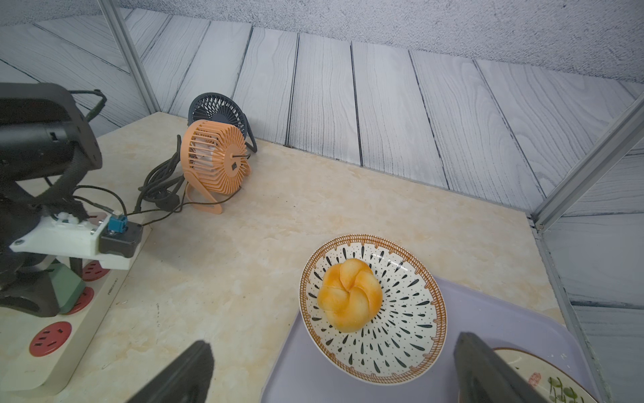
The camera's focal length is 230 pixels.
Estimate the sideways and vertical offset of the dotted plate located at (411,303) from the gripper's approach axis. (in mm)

right: 127 mm, then down: 163 mm

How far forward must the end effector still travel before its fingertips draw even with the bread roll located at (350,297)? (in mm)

approx. 161 mm

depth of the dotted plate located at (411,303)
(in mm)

approx. 324 mm

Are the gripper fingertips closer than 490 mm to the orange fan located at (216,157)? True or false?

true

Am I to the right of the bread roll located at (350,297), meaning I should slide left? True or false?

false

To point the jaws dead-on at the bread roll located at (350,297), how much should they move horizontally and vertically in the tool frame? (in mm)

right: 36 mm, then down: 136 mm

